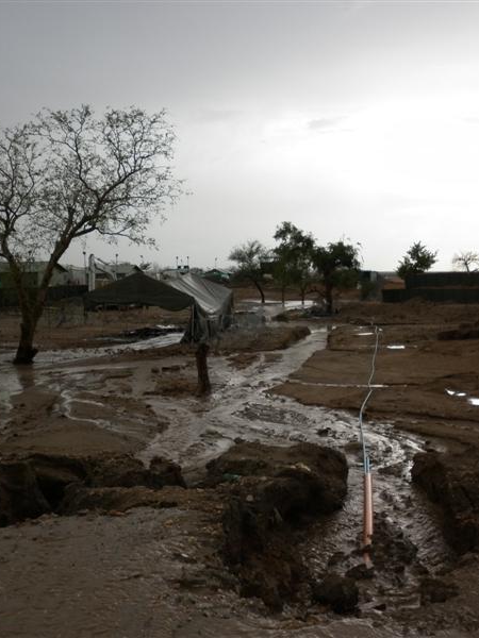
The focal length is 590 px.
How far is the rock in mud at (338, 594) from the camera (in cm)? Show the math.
Edge pixels: (311, 594), (359, 594)
Actual size ≈ 30.7 cm
Apparent size = 359 − 311 = 48 px
Depth = focal length × actual size ÷ apparent size = 590 × 30.7 ÷ 48 = 377.4 cm
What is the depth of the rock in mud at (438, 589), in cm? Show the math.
Edge pixels: (419, 590), (458, 590)
Actual size ≈ 25.9 cm
Apparent size = 458 − 419 = 39 px
Depth = focal length × actual size ÷ apparent size = 590 × 25.9 ÷ 39 = 391.8 cm
